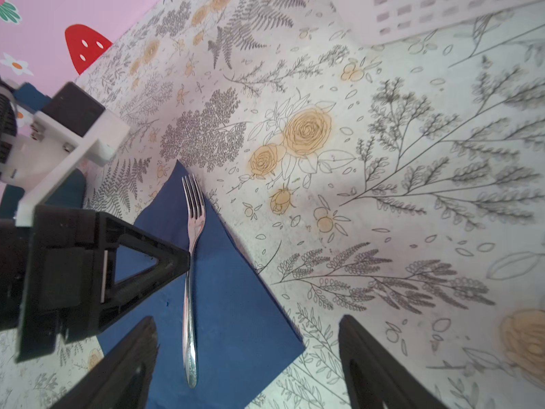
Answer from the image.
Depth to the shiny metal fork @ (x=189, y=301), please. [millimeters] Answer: 193mm
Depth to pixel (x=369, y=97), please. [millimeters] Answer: 169mm
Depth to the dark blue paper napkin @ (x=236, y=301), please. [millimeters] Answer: 177mm
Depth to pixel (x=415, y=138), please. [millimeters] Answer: 151mm
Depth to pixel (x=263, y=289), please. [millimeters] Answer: 170mm
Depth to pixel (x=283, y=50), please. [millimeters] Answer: 216mm
